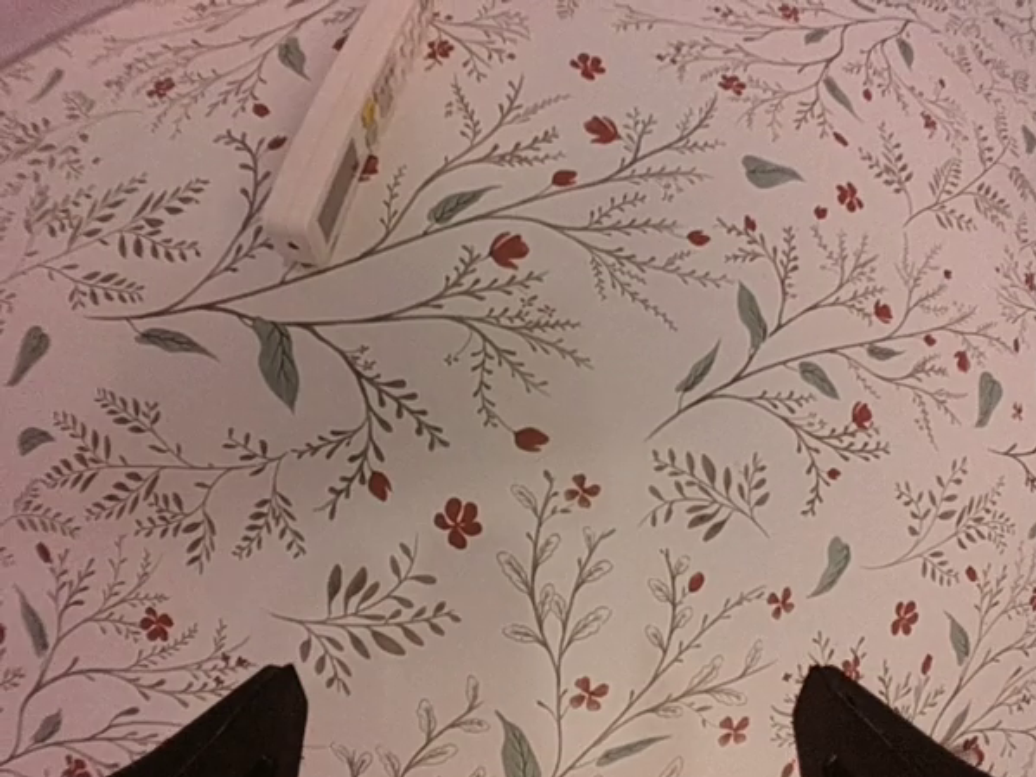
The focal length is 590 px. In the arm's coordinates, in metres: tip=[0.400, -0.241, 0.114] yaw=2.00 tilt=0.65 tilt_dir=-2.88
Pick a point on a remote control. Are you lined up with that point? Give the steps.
Remote control: pixel (346, 122)
Going straight down, the gripper lands at: (510, 617)
Gap right in the image ≈ -0.066 m
Gap up in the image ≈ 0.172 m
Image right, in the arm's axes = (cos(yaw), sin(yaw)) = (cos(2.00), sin(2.00)) = (-0.416, 0.909)
Image up, in the arm's axes = (-sin(yaw), cos(yaw)) = (-0.909, -0.416)
Move = gap right · image right + gap up · image up = -0.066 · (-0.416, 0.909) + 0.172 · (-0.909, -0.416) = (-0.129, -0.132) m
Target = tip + move = (0.400, -0.241) + (-0.129, -0.132) = (0.271, -0.373) m
Length of the move = √((-0.129)² + (-0.132)²) = 0.185 m
Lined up (within 0.02 m)? 0.185 ≥ 0.02, so no
